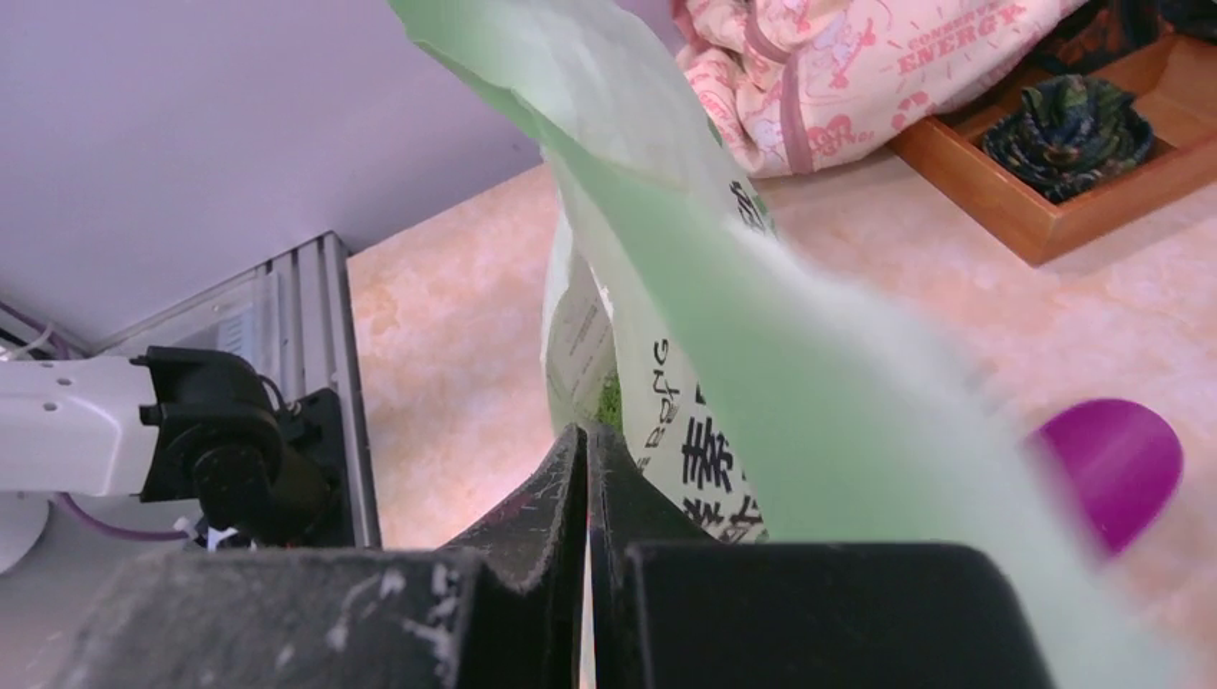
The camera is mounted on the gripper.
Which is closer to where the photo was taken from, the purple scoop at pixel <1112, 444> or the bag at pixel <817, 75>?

Should be the purple scoop.

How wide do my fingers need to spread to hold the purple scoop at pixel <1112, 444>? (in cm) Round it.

I'd estimate 5 centimetres.

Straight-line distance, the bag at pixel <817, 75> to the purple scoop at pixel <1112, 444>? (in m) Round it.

~0.29 metres

